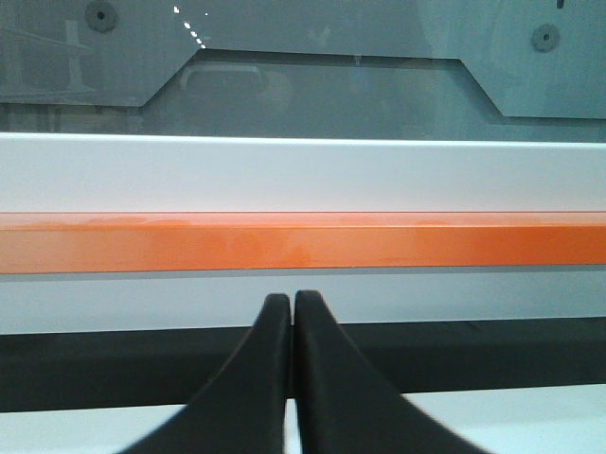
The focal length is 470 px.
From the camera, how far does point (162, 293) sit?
234mm

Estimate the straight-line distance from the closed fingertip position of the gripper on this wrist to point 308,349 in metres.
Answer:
0.032

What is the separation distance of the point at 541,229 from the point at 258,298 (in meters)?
0.143

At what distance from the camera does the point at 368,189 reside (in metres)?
0.234

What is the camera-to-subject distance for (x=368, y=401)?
0.232 feet

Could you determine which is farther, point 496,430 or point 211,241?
point 496,430

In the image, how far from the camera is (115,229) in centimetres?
20.2

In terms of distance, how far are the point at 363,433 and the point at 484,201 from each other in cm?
20.6

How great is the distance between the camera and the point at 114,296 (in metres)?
0.232

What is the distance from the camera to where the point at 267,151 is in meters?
0.222

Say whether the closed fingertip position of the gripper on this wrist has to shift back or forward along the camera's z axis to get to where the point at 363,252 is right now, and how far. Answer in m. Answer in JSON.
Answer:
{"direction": "forward", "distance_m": 0.097}

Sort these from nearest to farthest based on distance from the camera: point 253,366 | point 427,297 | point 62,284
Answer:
point 253,366 < point 62,284 < point 427,297

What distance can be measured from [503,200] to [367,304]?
89 millimetres

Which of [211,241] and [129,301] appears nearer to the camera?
[211,241]

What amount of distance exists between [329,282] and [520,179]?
11.2 centimetres

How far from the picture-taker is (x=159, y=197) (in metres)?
0.222

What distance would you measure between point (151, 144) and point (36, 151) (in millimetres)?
50

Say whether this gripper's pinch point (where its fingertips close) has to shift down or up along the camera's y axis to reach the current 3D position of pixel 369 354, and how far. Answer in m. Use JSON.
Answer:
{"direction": "down", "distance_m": 0.071}

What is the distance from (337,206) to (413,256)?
44mm

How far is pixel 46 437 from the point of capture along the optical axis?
23.6cm

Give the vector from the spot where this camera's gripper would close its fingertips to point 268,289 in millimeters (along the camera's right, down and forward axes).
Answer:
(-12, 13, 118)

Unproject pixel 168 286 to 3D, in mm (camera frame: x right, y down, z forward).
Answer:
(-61, 40, 233)

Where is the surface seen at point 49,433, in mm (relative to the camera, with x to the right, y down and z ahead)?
(-122, 115, 238)

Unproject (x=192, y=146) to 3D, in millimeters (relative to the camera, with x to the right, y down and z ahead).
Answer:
(-46, -28, 217)

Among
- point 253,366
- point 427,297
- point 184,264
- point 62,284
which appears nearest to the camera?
point 253,366

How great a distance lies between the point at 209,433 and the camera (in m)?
0.061
